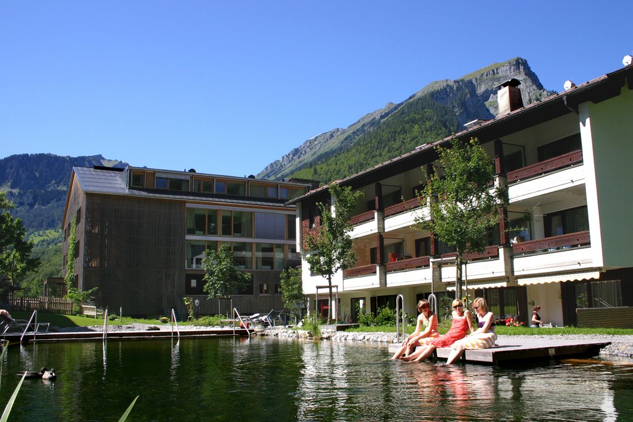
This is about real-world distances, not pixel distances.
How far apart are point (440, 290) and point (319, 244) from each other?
732cm

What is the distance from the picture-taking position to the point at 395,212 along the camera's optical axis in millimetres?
34000

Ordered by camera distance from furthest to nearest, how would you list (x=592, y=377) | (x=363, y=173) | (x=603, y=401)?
(x=363, y=173) > (x=592, y=377) > (x=603, y=401)

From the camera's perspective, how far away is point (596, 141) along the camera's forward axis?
22.9 m

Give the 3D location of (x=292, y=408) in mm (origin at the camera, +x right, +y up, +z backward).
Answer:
(-383, -3105, -9188)

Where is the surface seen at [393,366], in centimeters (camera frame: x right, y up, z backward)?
(191, -386, -1452)

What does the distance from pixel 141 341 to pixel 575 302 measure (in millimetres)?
20466

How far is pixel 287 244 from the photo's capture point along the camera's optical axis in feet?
188

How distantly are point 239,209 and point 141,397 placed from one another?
45229 millimetres

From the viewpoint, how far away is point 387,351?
19.3 meters

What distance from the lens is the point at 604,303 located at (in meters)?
23.6

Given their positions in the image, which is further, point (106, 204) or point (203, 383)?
point (106, 204)

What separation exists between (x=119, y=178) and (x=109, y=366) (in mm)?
40165

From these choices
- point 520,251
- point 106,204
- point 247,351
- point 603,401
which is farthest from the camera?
point 106,204

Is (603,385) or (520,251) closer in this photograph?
(603,385)

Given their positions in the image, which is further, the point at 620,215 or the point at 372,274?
the point at 372,274

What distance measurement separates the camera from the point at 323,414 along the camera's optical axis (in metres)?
8.55

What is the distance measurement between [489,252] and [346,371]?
1481 centimetres

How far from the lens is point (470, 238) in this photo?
23.0 meters

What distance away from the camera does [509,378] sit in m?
11.8

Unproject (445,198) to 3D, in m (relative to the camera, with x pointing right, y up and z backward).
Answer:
(5.35, 0.54, -24.28)

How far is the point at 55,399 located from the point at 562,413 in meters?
8.51

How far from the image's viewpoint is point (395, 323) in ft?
100
